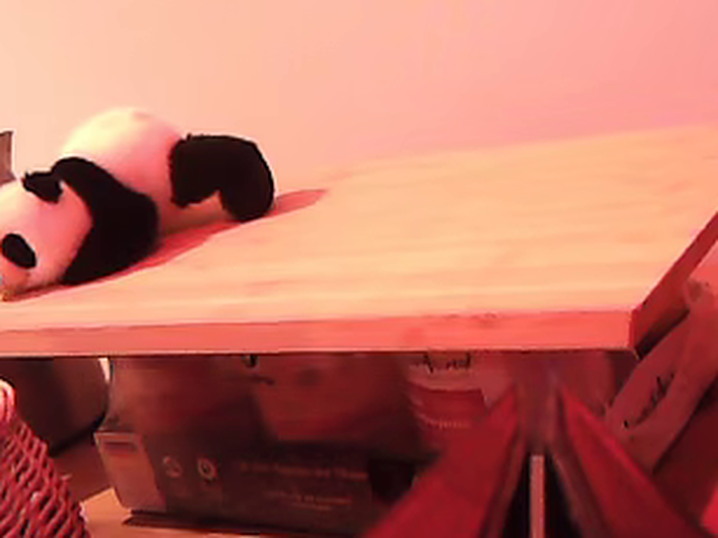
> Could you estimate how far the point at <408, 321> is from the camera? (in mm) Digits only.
436
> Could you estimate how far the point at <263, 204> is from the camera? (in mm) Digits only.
693
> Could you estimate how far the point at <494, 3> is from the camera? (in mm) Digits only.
757
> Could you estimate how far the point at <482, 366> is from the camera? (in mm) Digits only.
461
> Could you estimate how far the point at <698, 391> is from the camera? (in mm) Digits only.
553
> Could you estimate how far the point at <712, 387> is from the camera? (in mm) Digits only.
581
